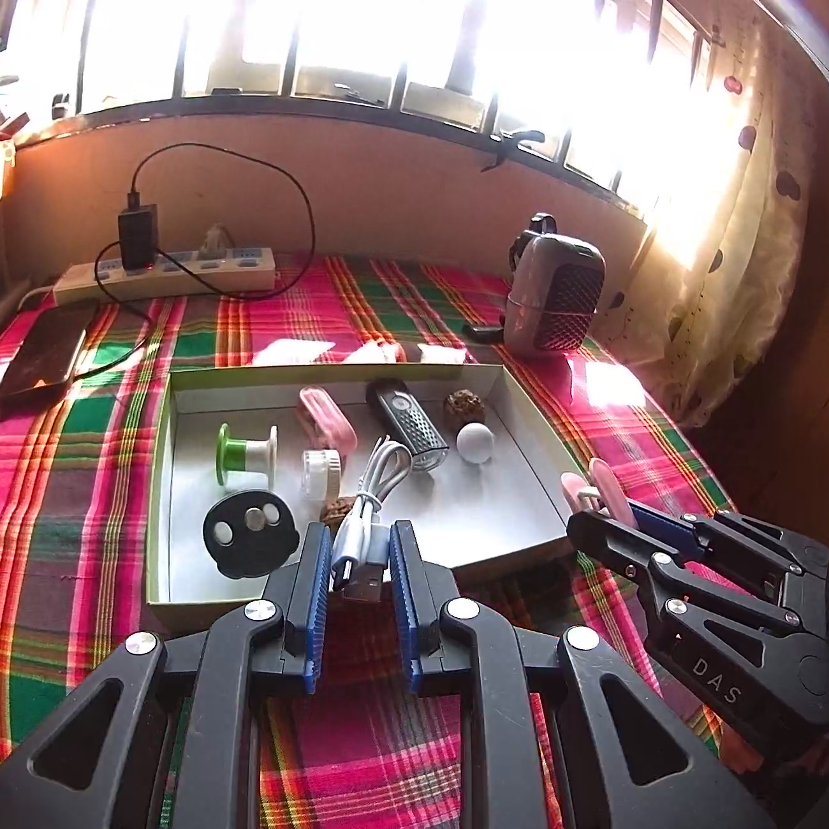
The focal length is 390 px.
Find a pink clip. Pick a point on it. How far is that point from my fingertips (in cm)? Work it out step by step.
Where the fingertips would meet: at (356, 535), depth ≈ 13.1 cm
Pink clip: at (320, 416), depth ≈ 23.0 cm
Forward = object depth − fingertip depth = 23.0 − 13.1 = 9.9 cm
Right of the fingertips ≈ -2.2 cm
Down from the fingertips ≈ -4.5 cm
Straight-line distance = √(forward² + right² + down²) = √(9.9² + (-2.2)² + (-4.5)²) = 11.1 cm
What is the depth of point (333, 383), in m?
0.260
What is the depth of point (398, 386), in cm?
26.4
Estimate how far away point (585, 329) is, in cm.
37.1
